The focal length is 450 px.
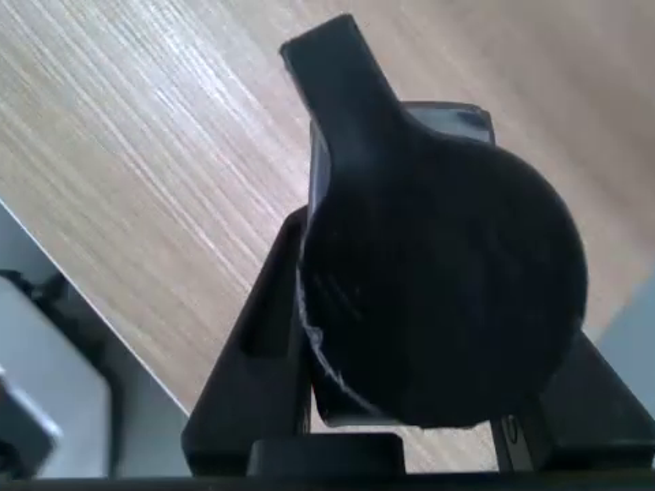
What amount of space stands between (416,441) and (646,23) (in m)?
0.36

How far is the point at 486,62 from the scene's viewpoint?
0.30m

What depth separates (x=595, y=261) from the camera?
0.921ft

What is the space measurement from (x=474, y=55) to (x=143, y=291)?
0.26 metres

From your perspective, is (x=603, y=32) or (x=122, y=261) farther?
(x=603, y=32)

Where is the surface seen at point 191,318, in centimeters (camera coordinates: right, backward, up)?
(-7.0, -23.4, -3.8)

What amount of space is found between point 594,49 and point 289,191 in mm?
257

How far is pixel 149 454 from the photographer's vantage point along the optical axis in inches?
33.44

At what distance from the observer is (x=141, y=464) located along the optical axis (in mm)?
843

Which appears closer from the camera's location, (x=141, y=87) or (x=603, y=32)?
(x=141, y=87)

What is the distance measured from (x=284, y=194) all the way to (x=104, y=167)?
96 millimetres

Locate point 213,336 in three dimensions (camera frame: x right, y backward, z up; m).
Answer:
(-0.059, -0.234, -0.047)

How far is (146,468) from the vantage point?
0.85 m

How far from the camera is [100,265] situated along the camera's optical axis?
0.761 ft

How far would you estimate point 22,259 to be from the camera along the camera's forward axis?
892mm

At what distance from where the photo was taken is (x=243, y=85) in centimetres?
26.6

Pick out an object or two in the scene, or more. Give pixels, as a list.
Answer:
- dark round can (459,273)
